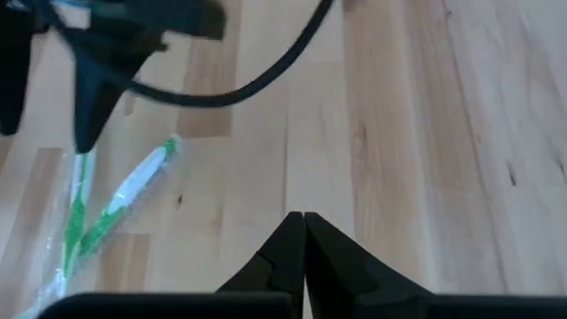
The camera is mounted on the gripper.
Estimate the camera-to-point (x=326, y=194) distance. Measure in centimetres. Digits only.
21.9
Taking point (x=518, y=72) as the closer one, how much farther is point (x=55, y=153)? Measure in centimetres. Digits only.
4.7
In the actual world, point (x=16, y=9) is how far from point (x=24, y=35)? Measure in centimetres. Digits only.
1.4
